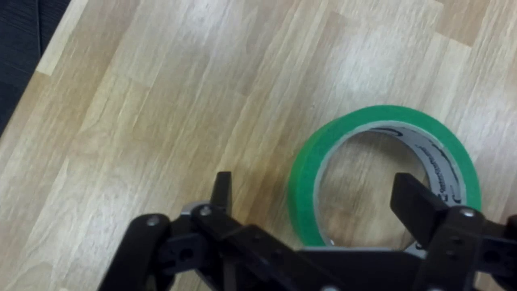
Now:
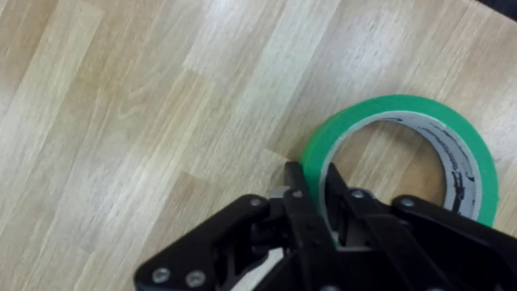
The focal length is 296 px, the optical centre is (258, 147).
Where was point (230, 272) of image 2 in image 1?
on the gripper
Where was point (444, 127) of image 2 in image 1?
moved
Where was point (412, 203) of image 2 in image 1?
on the gripper
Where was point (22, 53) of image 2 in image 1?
out of view
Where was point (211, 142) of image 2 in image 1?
out of view
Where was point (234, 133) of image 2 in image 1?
out of view
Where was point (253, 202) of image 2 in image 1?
on the gripper
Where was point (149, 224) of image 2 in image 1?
[306, 73]
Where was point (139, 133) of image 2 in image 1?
out of view
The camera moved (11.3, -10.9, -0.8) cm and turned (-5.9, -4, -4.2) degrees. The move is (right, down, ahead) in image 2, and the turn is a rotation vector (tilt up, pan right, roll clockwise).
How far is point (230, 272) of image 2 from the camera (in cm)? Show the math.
Same point in image 1: it moves with the camera, so can't triangulate
Depth ≈ 10.4 cm
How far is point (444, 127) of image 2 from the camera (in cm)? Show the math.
Same point in image 1: it moved, so can't triangulate
Depth ≈ 15.6 cm
